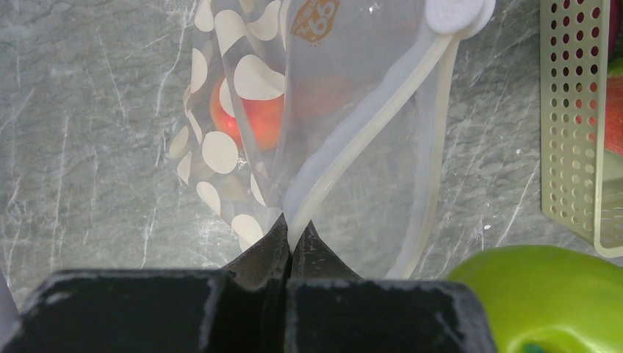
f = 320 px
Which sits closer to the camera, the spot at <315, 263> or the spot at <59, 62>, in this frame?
The spot at <315, 263>
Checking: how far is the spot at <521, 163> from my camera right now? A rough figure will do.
About 362 millimetres
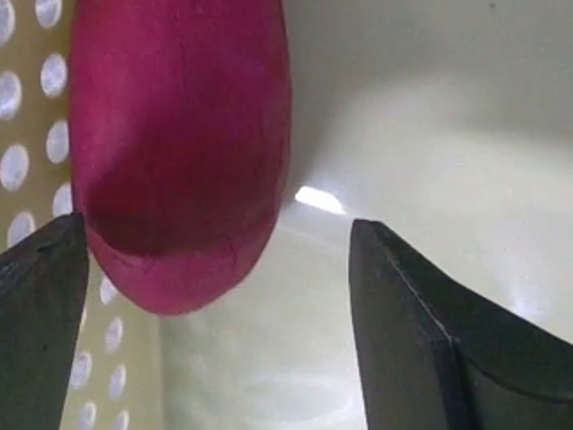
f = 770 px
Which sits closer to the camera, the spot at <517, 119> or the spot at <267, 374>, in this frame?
The spot at <517, 119>
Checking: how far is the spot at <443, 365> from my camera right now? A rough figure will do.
About 82 millimetres
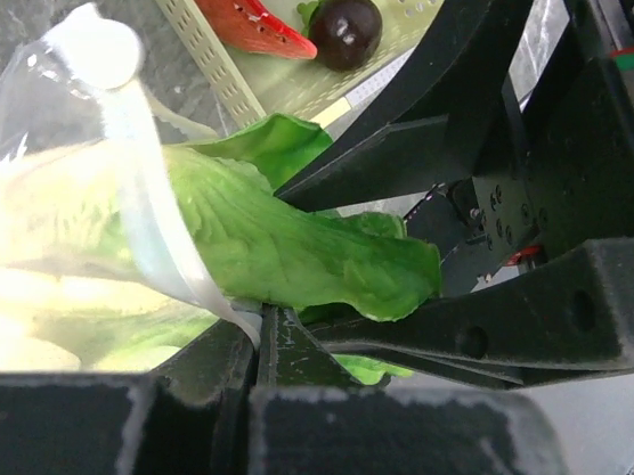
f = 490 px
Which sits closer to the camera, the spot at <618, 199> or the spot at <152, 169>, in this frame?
The spot at <618, 199>
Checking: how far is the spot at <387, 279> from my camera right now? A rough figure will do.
About 148 millimetres
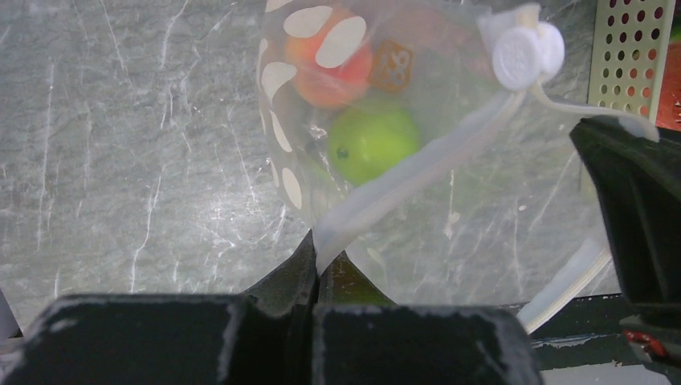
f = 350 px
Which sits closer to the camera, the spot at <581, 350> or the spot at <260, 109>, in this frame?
The spot at <260, 109>
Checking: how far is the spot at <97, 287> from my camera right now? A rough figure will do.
About 389 millimetres
